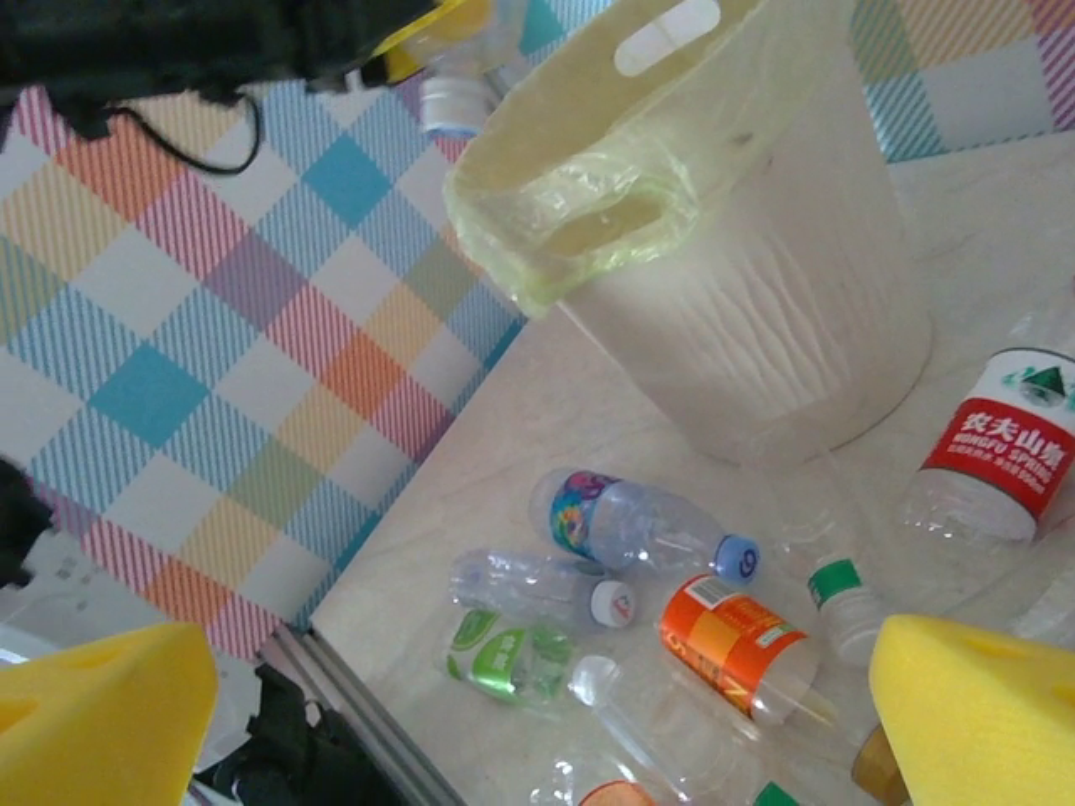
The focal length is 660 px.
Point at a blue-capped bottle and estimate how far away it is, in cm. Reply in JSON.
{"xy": [613, 521], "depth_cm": 49.6}
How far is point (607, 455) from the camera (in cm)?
64.6
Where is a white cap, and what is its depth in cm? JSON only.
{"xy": [613, 596], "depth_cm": 48.0}
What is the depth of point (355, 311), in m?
0.852
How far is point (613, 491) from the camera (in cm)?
50.9
